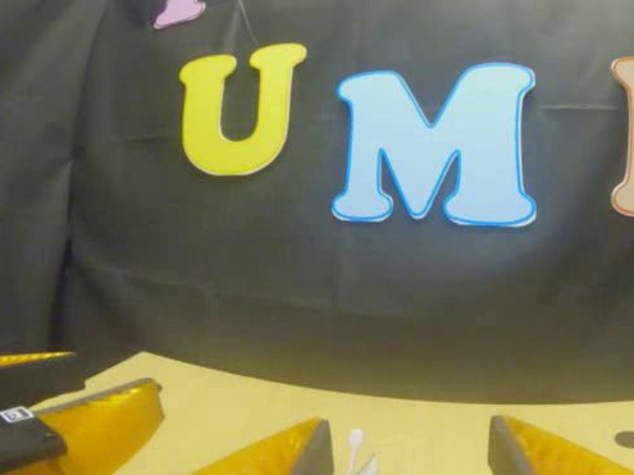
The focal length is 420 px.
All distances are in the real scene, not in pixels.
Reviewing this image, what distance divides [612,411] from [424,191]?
1.794 feet

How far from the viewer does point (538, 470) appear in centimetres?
9.0

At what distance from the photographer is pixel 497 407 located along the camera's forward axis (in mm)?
595

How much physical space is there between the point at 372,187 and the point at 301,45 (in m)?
0.378

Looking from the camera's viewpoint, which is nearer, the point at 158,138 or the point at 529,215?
the point at 529,215

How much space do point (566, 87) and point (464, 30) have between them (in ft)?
0.738

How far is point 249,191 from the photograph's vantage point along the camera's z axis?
0.807m

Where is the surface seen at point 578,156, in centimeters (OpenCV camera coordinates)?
(39.0, -14.6, 52.3)

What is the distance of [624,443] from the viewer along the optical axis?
404 millimetres

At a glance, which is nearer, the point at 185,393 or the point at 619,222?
the point at 619,222

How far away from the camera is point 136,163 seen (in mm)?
912

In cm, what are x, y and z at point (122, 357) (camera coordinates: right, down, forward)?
(-53.1, 34.3, 95.6)

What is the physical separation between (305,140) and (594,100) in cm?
52.0

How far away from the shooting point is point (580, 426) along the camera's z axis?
481mm

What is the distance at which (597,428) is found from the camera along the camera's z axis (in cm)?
46.3

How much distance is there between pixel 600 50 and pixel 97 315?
4.266 feet

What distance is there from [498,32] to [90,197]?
102.9cm

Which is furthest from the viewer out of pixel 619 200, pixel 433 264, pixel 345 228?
pixel 345 228

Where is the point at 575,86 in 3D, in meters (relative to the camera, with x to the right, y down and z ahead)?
(0.401, -0.287, 0.526)

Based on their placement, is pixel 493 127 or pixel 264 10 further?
pixel 264 10

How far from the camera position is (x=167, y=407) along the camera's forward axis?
61.9cm

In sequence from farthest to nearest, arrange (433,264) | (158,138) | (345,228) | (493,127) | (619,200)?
1. (158,138)
2. (345,228)
3. (433,264)
4. (493,127)
5. (619,200)

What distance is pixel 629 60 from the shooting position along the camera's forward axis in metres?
0.473
